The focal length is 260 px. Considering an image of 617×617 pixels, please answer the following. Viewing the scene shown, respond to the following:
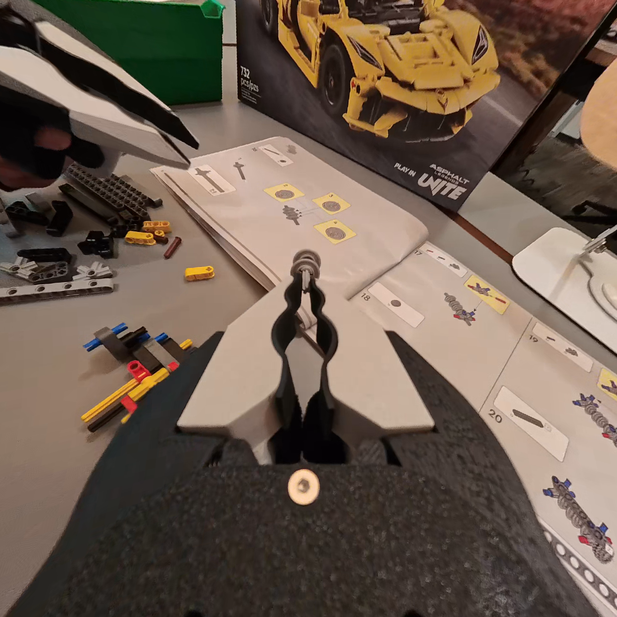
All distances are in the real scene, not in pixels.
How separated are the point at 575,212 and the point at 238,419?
8.695 feet

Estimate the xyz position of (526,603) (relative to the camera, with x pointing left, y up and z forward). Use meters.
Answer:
(-0.031, -0.042, 0.037)

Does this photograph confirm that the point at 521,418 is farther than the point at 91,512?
Yes

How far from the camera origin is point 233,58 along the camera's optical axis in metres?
0.51

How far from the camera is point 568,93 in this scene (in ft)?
3.44

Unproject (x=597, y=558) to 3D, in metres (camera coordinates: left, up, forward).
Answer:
(-0.174, -0.150, 0.156)

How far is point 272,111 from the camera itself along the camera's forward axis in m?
0.40

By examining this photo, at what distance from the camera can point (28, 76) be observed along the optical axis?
5.49 inches

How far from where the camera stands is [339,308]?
4.28 inches

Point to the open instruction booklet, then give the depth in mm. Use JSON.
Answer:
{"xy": [384, 230], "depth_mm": 284}

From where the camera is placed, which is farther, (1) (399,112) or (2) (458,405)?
(1) (399,112)

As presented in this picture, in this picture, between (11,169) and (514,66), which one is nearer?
(11,169)

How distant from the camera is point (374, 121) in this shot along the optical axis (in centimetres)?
32.7

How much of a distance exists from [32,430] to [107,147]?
176 mm

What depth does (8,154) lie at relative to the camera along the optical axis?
0.16m

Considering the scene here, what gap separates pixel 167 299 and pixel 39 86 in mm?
136

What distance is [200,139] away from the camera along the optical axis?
1.123 ft

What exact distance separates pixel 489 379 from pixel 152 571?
244 millimetres
